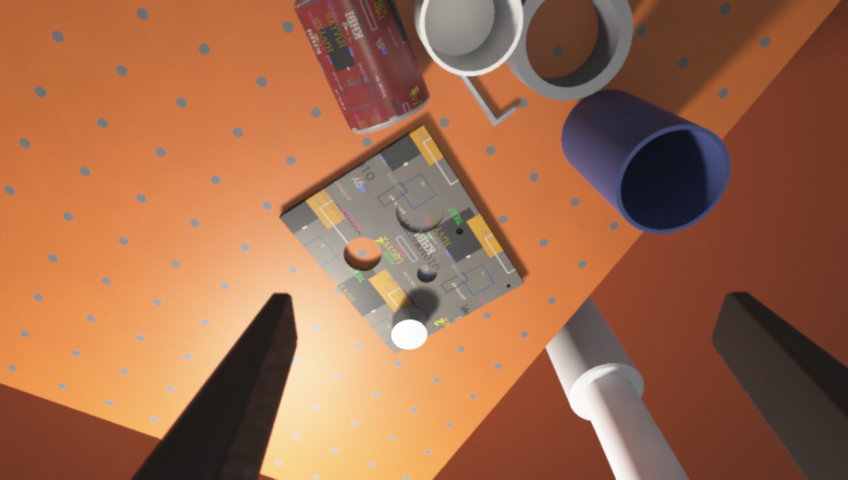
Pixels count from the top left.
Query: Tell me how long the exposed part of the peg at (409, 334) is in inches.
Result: 1.0
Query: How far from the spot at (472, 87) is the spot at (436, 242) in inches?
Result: 6.2
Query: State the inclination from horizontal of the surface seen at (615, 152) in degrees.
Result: 90
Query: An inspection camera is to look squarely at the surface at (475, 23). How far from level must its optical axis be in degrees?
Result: 90
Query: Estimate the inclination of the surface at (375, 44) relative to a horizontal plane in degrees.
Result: 20
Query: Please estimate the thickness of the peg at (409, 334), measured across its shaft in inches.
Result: 1.5
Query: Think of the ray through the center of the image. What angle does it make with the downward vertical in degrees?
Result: 26
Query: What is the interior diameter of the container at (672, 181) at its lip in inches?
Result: 3.0
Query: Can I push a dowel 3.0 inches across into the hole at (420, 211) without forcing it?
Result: no
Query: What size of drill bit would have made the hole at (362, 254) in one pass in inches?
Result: 1.5
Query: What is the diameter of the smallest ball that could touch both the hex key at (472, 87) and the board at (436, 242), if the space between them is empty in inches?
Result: 2.0
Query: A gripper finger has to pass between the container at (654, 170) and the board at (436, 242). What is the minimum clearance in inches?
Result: 3.9
